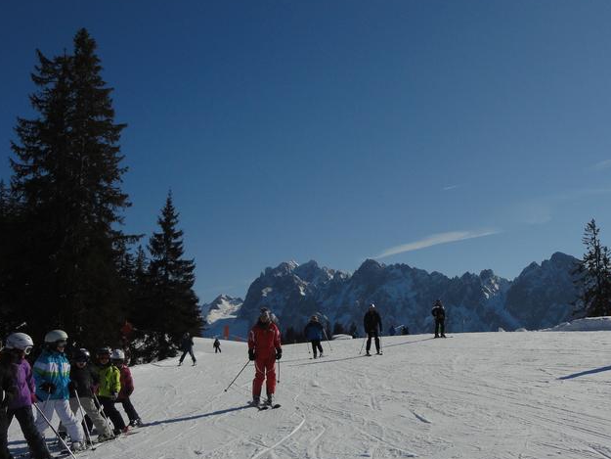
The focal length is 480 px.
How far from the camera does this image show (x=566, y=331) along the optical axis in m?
22.9

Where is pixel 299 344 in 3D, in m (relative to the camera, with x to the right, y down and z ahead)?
(-0.26, 7.16, 29.13)

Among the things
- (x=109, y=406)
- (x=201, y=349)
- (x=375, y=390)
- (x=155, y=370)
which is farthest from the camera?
(x=201, y=349)

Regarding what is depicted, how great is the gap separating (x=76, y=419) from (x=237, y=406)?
347 centimetres

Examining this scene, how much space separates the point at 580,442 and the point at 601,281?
48623 millimetres

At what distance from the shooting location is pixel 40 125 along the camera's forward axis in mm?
21824

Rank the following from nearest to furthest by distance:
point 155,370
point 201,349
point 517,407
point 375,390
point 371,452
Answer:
point 371,452 → point 517,407 → point 375,390 → point 155,370 → point 201,349

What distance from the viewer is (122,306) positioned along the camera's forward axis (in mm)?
22980

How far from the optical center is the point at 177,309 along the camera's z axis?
121 ft

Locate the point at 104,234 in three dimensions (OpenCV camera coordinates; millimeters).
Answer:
(-8657, 305, 21871)

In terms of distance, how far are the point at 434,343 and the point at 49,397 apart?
1736 cm

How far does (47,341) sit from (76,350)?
98 cm

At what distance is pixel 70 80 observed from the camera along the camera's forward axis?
908 inches

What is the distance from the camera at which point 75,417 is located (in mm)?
7996

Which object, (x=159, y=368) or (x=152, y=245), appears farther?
(x=152, y=245)

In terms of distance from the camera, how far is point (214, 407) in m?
10.7

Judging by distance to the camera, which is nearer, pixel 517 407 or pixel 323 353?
pixel 517 407

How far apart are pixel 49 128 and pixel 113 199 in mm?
3752

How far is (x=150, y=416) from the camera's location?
34.3 ft

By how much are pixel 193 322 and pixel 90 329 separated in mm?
17607

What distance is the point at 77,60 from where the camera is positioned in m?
23.5

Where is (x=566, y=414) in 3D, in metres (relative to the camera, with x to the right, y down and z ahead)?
(3.84, 2.72, 6.51)
